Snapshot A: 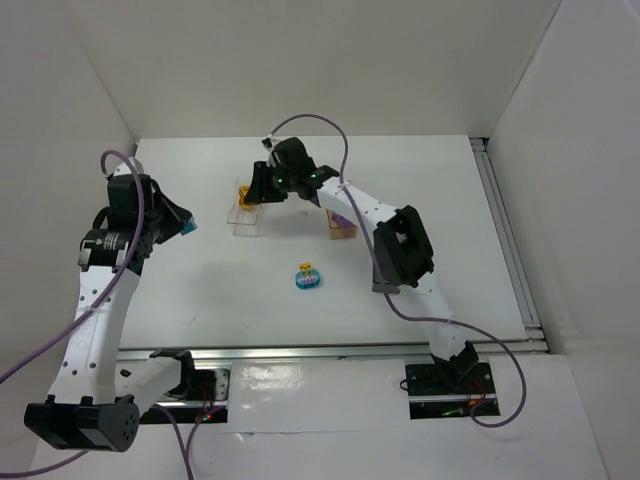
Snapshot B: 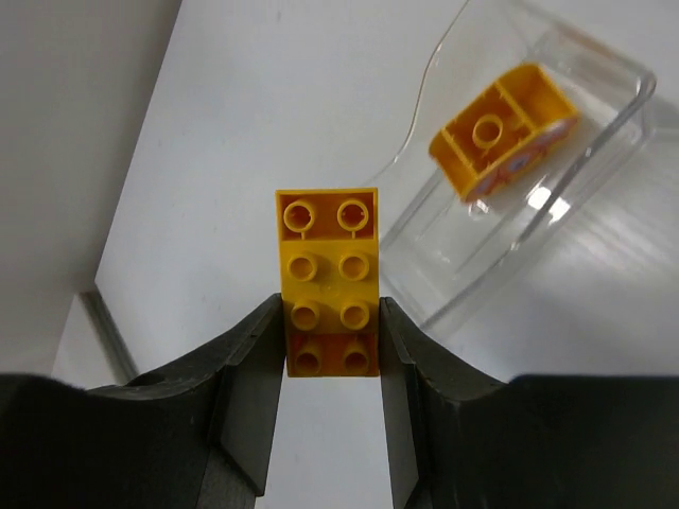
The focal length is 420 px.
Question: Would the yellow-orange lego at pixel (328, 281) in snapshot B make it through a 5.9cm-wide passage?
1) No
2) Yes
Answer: 2

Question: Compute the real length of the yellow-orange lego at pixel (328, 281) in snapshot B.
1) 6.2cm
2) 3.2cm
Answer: 1

